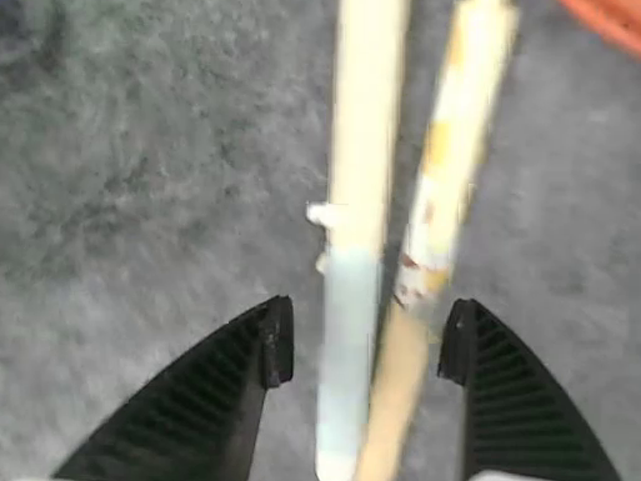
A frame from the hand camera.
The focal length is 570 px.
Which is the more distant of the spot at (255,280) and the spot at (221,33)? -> the spot at (255,280)
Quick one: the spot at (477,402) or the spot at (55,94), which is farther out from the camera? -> the spot at (55,94)
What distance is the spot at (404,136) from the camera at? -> 5.1 in
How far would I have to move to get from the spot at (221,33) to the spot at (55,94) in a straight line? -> 1.6 in
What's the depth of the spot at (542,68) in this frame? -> 4.8 in
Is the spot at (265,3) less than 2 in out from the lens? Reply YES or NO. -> NO
